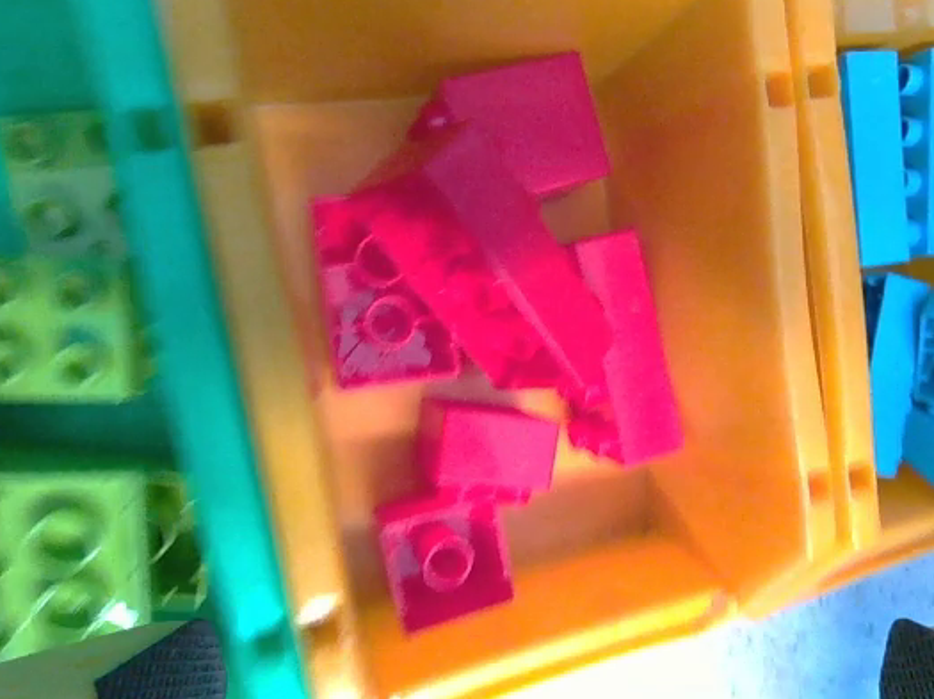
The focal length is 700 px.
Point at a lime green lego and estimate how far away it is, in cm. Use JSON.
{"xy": [54, 322], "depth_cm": 15.2}
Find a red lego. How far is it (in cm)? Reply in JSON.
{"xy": [532, 105], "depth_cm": 17.6}
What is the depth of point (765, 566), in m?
0.18
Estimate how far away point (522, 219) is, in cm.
15.8
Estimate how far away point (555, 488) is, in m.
0.22
